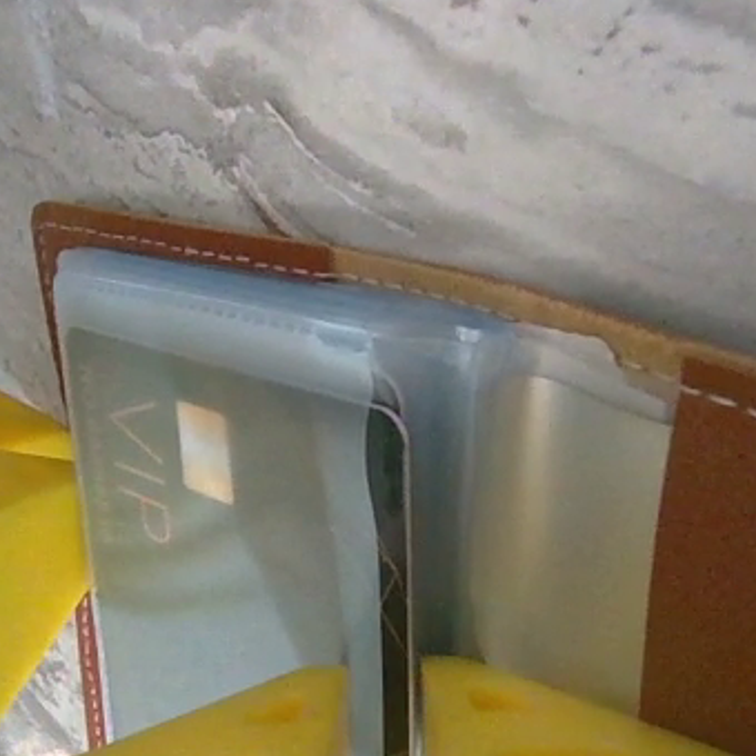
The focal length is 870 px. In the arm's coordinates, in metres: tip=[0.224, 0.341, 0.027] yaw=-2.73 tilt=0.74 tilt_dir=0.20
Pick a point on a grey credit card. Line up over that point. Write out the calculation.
Grey credit card: at (199, 530)
Where the gripper would land: (386, 701)
Gap right in the image ≈ -0.027 m
Gap up in the image ≈ 0.013 m
Image right, in the arm's axes = (cos(yaw), sin(yaw)) = (cos(-2.73), sin(-2.73)) = (-0.916, -0.400)
Image up, in the arm's axes = (-sin(yaw), cos(yaw)) = (0.400, -0.916)
Move = gap right · image right + gap up · image up = -0.027 · (-0.916, -0.400) + 0.013 · (0.400, -0.916) = (0.030, -0.001) m
Goal = tip + move = (0.224, 0.341) + (0.030, -0.001) = (0.254, 0.340) m
Distance to move = √(0.030² + (-0.001)²) = 0.030 m
Lined up already (within 0.02 m)? 0.030 ≥ 0.02, so no
